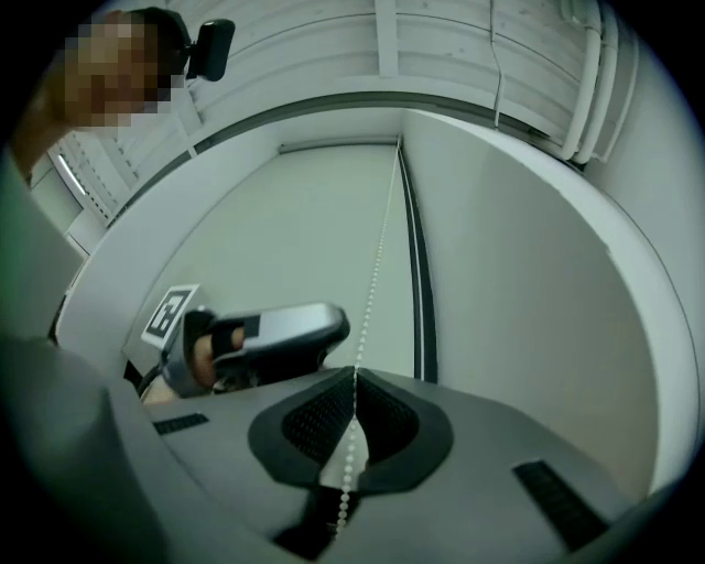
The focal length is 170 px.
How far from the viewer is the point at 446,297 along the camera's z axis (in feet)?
0.764

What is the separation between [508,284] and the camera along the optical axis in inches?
4.09

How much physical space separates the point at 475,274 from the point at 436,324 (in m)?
0.130

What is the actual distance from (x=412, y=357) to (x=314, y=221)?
0.385m

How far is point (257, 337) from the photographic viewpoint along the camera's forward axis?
0.112 metres

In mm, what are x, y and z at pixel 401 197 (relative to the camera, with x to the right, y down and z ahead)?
(144, -254, 460)

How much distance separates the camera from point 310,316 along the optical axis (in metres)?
0.129

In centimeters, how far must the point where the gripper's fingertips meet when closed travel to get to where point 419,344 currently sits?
18.1

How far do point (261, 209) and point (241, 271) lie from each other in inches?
10.41

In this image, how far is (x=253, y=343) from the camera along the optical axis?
0.356ft

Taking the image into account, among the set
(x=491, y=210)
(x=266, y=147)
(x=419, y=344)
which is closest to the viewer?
(x=491, y=210)

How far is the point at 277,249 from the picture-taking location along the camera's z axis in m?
0.377

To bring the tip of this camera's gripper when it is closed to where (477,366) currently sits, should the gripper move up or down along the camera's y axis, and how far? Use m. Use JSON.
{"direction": "down", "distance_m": 0.031}

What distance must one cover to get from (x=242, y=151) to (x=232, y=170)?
13.5 centimetres

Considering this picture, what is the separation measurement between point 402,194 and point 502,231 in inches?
16.93

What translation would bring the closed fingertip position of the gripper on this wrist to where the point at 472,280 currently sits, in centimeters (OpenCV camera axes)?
(13.9, -5.5, 5.7)

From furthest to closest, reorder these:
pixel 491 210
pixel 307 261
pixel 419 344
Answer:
pixel 307 261, pixel 419 344, pixel 491 210

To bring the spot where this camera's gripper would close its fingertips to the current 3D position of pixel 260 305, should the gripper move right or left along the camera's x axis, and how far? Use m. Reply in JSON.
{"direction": "left", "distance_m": 0.174}

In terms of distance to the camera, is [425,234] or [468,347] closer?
[468,347]

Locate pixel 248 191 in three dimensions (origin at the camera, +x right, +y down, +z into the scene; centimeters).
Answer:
(-46.0, -39.8, 60.4)

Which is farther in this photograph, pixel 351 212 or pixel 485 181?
pixel 351 212

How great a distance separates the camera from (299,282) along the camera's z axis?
1.050 feet

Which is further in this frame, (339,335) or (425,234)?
(425,234)

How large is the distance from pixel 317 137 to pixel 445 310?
1212 millimetres

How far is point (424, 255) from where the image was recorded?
33.5cm

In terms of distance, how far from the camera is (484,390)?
0.113 meters

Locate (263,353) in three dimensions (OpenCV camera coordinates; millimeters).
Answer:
(-67, 53, 110)
